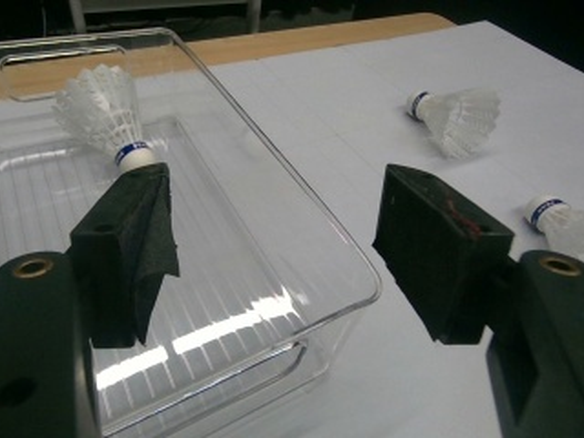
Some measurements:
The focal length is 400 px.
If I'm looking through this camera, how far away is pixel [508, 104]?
Maybe 46.4 cm.
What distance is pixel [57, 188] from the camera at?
Around 26.4 cm.
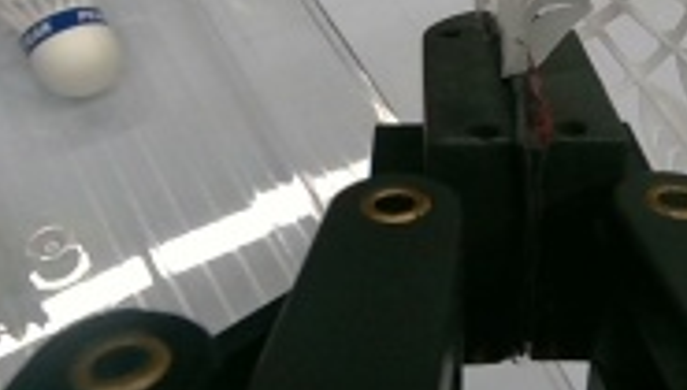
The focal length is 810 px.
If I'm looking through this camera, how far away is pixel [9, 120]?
Maybe 26.7 cm.
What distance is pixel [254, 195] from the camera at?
Around 26.5 cm.
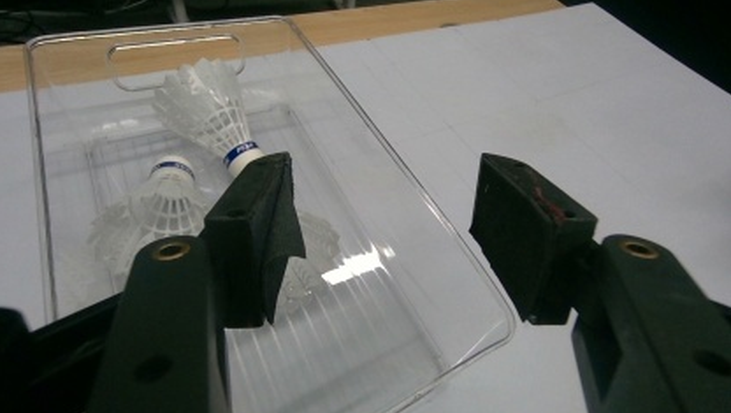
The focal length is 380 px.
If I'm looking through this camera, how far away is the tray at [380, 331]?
Maybe 22.3 cm.
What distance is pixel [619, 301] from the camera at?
Around 6.4 cm.
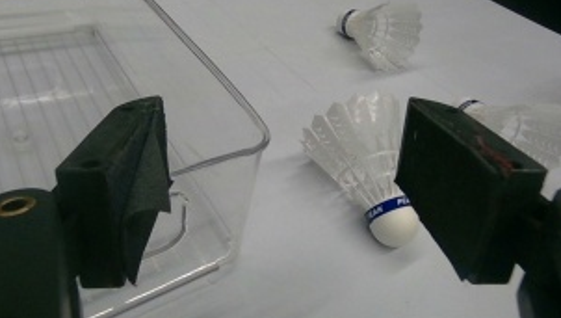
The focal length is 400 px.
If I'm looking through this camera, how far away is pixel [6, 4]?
Maybe 32.9 cm.
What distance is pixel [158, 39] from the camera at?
Around 21.8 cm.
